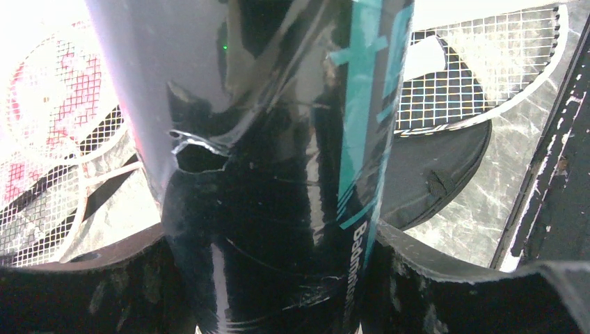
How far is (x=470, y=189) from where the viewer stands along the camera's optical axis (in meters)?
0.259

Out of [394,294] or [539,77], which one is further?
[539,77]

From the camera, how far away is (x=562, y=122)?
24.8cm

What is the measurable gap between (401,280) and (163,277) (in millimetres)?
64

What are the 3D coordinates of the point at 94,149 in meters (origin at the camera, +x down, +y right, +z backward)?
(-0.026, -0.265, -0.395)

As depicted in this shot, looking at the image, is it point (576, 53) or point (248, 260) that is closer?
point (248, 260)

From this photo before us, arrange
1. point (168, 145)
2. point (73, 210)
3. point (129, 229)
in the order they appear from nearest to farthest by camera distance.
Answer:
point (168, 145) < point (129, 229) < point (73, 210)

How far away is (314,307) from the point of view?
0.267 ft

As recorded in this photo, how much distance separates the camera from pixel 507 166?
25.4cm

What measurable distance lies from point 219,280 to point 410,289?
0.046m

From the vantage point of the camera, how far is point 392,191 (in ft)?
0.853

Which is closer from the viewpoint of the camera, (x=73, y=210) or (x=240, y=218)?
(x=240, y=218)

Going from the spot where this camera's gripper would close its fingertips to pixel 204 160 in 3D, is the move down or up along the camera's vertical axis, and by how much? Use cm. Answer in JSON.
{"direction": "up", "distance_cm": 1.9}

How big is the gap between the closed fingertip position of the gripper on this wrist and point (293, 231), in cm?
8.2

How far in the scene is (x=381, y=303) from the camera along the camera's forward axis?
0.286 feet

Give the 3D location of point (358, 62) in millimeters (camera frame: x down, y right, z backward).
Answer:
(-19, 12, -55)

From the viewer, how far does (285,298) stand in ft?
0.253

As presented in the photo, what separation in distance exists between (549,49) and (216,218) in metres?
0.327

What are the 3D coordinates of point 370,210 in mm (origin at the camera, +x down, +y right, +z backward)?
(11, 20, -78)

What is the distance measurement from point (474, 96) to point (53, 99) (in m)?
0.507

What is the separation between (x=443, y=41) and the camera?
284mm

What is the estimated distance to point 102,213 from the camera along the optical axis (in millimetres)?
379

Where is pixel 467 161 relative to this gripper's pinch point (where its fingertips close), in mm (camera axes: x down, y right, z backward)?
(-24, 153, -104)

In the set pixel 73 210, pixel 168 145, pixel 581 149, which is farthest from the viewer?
pixel 73 210

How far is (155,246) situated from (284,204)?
0.046 metres

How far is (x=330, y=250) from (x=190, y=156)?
4.0 cm

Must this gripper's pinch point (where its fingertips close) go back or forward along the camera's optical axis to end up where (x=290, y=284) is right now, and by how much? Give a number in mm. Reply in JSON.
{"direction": "back", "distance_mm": 74}
